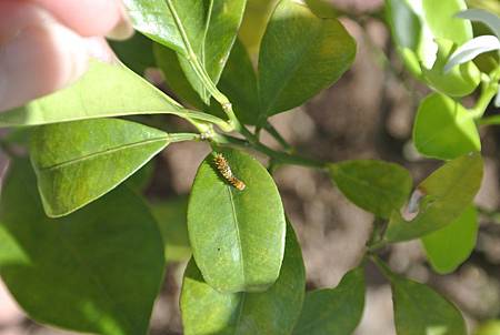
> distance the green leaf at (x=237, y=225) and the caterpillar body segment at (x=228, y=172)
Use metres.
0.014 metres.
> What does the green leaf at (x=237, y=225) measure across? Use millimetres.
25 millimetres.
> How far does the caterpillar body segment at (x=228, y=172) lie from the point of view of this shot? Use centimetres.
29.2 centimetres.
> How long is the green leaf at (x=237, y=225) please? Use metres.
0.037 metres.
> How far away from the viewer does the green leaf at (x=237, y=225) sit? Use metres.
0.289 metres.
